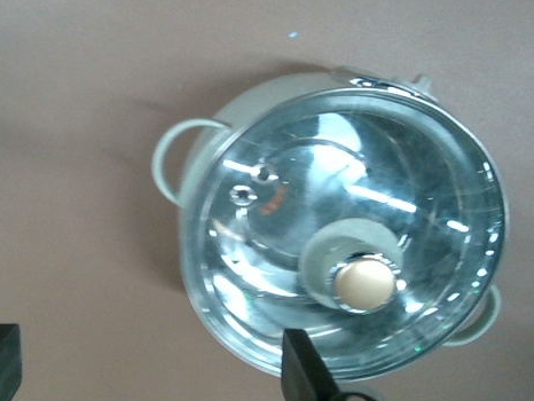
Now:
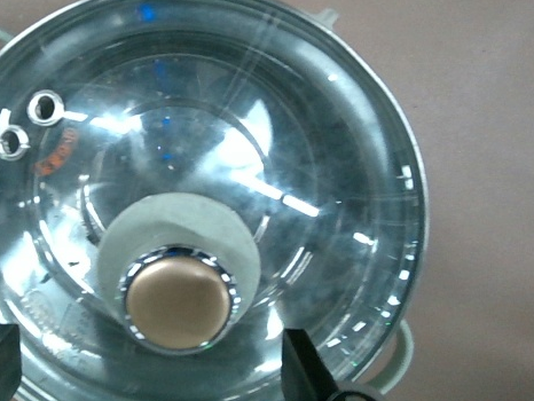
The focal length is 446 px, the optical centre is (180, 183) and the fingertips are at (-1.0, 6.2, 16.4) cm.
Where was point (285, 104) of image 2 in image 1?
[387, 137]
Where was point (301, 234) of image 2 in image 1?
[404, 225]
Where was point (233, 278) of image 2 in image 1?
[395, 267]
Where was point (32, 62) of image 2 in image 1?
[246, 144]
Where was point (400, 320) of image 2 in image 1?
[490, 285]
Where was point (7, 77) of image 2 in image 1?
[233, 155]
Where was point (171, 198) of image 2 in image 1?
[346, 222]
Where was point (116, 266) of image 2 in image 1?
[320, 267]
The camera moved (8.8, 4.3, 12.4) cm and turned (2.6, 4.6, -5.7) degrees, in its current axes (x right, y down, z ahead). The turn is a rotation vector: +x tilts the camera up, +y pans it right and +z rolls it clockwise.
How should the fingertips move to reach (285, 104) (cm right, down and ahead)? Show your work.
Match in image 1: (387, 137)
Lens distortion: small
Without the rotation = (387, 137) rotated by (-2.6, -4.6, 5.7) degrees = (347, 177)
Shift in y = 177 - 104 = 73 px
Pixels from centre = 177 - 183 = -6 px
Depth = (focal length × move down - pixels from centre × move ahead) / shift = (446 × 4.3 - (-6) × 12.4) / 73 = (1917.8 - (-74.4)) / 73 = 1992.2 / 73 = 27.3 cm
Right of the camera = (x - centre x) × depth / focal length = (285 - 180) × 27.3 / 446 = 6.4 cm
Down from the camera = (y - centre y) × depth / focal length = (104 - 183) × 27.3 / 446 = -4.8 cm
Offset = (right, down, depth) - fingertips = (6.4, -4.8, 27.3) - (-1.0, 6.2, 16.4) = (7.4, -11.0, 10.9) cm
Between the fingers? no
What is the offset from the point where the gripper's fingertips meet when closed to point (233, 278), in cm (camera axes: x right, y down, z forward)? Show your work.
Match in image 1: (395, 267)
Lens distortion: small
Without the rotation = (395, 267) rotated by (-2.6, -4.6, 5.7) degrees = (344, 304)
Shift in x = 344 - 233 = 111 px
Pixels from centre = 344 - 180 = 164 px
Depth = (focal length × move right - pixels from centre × move ahead) / shift = (446 × 8.8 - 164 × 12.4) / 111 = (3924.8 - 2033.6) / 111 = 1891.2 / 111 = 17.0 cm
Right of the camera = (x - centre x) × depth / focal length = (233 - 180) × 17.0 / 446 = 2.0 cm
Down from the camera = (y - centre y) × depth / focal length = (278 - 183) × 17.0 / 446 = 3.6 cm
Offset = (right, down, depth) - fingertips = (2.0, 3.6, 17.0) - (-1.0, 6.2, 16.4) = (3.0, -2.6, 0.6) cm
Between the fingers? no
